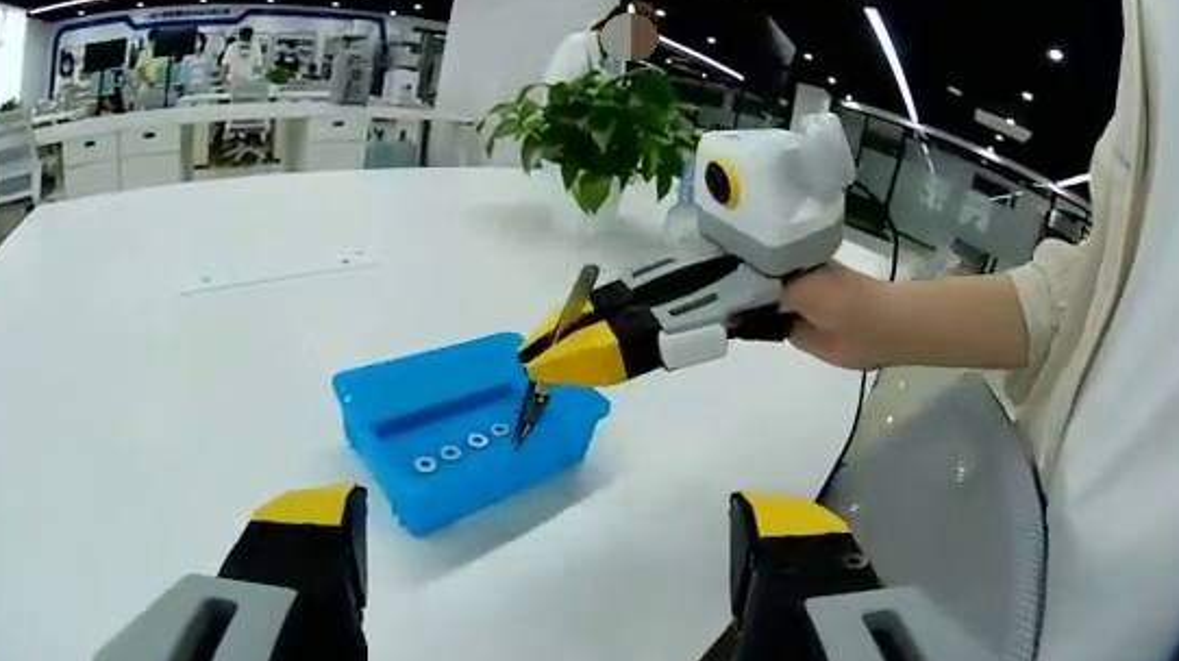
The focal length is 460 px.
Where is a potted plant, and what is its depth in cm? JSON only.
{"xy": [607, 131], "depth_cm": 70.5}
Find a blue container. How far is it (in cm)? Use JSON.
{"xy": [429, 414], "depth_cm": 34.0}
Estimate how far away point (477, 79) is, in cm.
311.4
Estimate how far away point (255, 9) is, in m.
4.17
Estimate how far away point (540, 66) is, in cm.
294.2
